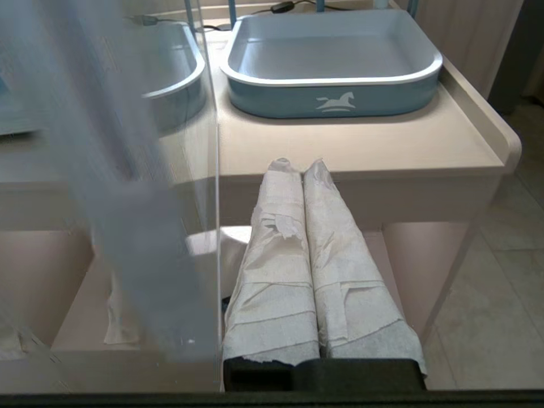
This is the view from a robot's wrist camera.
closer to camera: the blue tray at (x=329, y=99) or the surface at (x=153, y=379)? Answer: It's the blue tray at (x=329, y=99).
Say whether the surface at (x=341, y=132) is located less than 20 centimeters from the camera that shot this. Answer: no
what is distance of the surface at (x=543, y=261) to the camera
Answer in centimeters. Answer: It's 139.0 centimeters away.
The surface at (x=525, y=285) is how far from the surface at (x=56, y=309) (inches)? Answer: It's about 58.5 inches.
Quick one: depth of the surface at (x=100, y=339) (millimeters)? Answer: It's 831 millimeters away.
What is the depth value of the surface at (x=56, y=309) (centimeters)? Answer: Approximately 84.5 centimeters.
